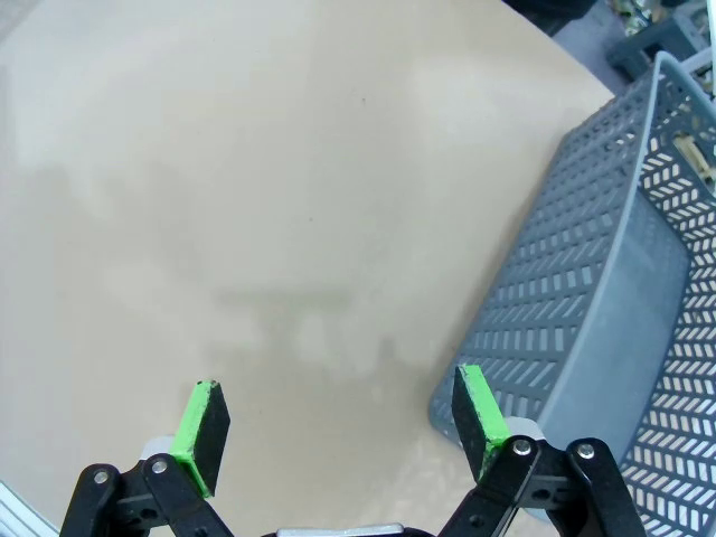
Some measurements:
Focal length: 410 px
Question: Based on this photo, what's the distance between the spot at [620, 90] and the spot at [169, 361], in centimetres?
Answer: Somewhere around 213.3 cm.

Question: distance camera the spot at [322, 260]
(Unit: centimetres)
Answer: Close to 25.6 cm.

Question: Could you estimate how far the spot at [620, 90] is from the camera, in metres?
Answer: Maybe 1.534 m.

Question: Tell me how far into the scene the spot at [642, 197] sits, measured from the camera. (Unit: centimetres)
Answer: It's about 31.9 cm away.

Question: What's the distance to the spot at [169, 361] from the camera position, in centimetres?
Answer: I'd estimate 22.9 cm.

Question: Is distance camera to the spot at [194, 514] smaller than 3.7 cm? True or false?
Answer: False

